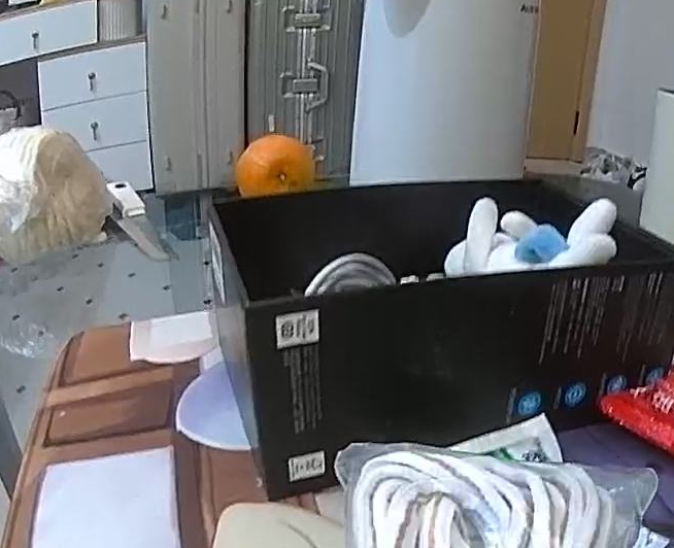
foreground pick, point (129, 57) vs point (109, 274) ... Point (109, 274).
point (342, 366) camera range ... 8 inches.
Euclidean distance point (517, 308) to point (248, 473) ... 4 inches.
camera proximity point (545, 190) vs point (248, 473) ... Point (248, 473).
